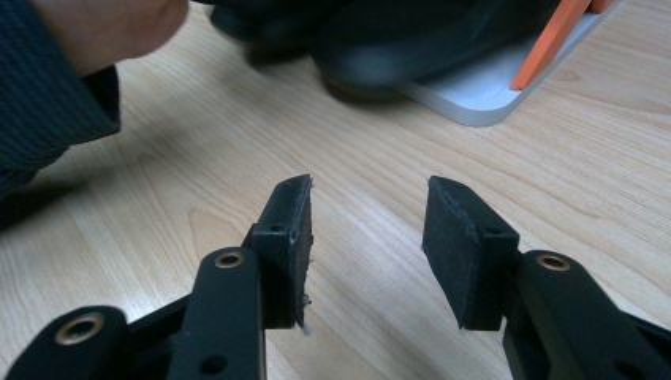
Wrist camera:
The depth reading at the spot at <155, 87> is 242 mm.
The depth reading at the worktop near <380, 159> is 188 mm.
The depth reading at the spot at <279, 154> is 196 mm.
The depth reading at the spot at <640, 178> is 168 mm.
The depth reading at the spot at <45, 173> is 200 mm.
